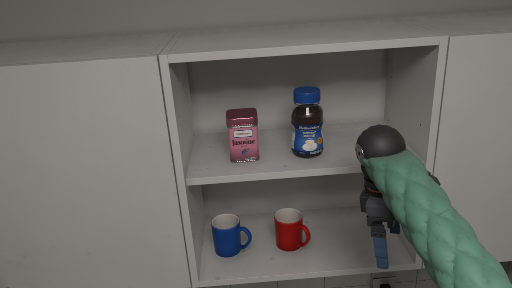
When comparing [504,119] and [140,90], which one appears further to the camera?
[504,119]

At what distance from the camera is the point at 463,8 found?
3.885 ft

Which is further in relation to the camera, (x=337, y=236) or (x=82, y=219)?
(x=337, y=236)

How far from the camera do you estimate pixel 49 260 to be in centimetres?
103.8

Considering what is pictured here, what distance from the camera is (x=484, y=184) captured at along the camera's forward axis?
3.353 feet

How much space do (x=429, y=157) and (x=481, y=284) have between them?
486mm

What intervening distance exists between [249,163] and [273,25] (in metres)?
0.403

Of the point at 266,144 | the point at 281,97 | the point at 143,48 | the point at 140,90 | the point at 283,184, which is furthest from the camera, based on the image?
the point at 283,184

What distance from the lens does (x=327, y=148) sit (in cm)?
110.0

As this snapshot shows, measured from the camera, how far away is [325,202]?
1367 mm

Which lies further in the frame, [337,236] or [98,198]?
[337,236]

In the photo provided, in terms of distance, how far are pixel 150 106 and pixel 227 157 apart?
0.263 meters

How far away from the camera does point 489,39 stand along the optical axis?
2.905ft

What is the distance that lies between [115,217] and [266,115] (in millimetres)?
504

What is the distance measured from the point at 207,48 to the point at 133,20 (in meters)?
0.362

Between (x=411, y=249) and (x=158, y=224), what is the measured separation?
0.659 m

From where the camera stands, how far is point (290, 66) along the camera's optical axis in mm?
1189

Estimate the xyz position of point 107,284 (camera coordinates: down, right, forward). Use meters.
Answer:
(0.356, -0.376, 1.075)

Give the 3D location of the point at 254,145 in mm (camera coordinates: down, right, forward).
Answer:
(4, -4, 1036)

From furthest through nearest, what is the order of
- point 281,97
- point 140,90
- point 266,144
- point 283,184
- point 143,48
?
point 283,184
point 281,97
point 266,144
point 143,48
point 140,90

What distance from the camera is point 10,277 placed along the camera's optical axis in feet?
3.448

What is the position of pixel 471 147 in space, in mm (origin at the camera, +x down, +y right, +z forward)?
(8, 498, 981)

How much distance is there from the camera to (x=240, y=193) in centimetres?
133.7
